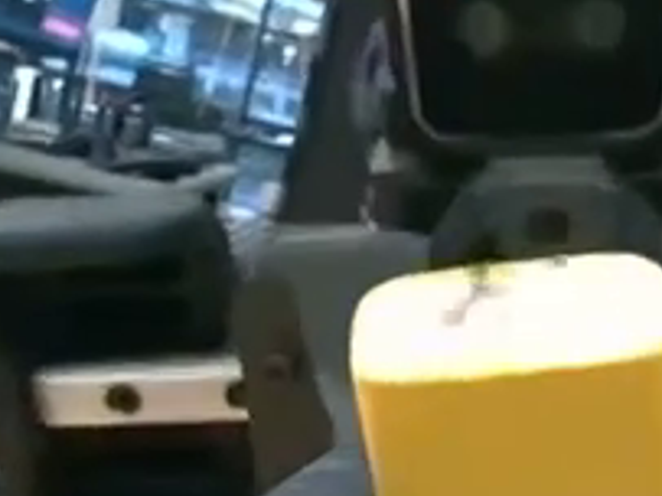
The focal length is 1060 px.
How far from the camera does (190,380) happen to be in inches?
6.64

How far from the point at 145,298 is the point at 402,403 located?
0.323ft

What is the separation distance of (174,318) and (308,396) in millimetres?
38

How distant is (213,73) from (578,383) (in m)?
4.968

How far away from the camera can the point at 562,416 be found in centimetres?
7.6

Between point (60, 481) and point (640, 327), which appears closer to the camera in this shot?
point (640, 327)

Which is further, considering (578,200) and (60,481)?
(60,481)

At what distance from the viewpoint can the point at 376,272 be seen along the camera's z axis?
15.2cm

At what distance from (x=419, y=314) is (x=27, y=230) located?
0.098m

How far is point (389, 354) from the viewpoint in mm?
80

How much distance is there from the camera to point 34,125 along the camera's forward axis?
4.419 ft

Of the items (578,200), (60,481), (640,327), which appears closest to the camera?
(640,327)

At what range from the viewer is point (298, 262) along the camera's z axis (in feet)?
0.498

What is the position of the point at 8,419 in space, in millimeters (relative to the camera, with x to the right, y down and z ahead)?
(-51, 28, 181)

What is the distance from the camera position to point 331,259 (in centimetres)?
15.2

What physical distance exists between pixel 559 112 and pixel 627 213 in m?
0.023

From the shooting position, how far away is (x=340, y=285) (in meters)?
0.149

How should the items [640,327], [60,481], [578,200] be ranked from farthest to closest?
1. [60,481]
2. [578,200]
3. [640,327]

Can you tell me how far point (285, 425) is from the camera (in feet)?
0.457

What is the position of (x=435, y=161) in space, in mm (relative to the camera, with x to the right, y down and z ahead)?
(18, -14, 174)

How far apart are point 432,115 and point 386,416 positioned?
100 mm

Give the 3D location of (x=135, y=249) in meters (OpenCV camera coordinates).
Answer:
(-0.028, 0.000, 0.165)
